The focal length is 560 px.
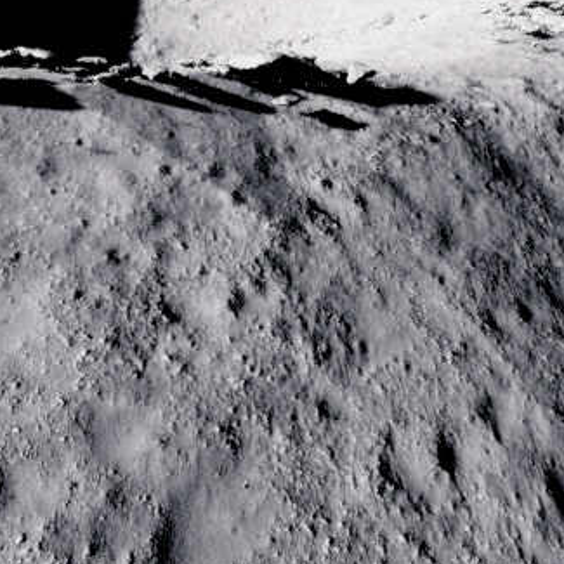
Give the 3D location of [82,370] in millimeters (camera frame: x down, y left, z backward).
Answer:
(1202, 2566, -7783)

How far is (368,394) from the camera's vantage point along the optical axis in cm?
850

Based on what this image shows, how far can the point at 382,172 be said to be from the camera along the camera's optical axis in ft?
42.2

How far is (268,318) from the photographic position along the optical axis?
907 cm

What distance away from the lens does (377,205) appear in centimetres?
1182

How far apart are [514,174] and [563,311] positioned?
4851mm

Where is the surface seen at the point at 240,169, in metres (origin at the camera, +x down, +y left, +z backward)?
(-2.29, 0.77, -11.99)

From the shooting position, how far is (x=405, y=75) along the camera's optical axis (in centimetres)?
2036

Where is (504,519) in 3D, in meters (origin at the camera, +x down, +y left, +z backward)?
(3.50, -3.26, -7.52)

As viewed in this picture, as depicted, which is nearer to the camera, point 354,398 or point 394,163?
point 354,398

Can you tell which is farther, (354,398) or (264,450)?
(354,398)

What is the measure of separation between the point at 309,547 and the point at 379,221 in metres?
6.79

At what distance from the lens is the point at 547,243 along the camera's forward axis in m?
12.5

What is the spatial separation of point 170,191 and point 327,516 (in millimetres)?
6460

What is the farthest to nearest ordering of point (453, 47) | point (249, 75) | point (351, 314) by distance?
point (453, 47), point (249, 75), point (351, 314)

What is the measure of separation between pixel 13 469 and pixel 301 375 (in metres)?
3.81

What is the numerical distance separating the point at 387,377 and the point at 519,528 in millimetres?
3002

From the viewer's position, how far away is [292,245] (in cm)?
1036

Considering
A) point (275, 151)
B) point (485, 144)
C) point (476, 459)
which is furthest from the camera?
point (485, 144)

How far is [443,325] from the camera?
32.4ft

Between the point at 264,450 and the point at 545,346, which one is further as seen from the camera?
the point at 545,346

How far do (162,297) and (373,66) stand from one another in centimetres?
1575

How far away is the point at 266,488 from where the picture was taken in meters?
7.16
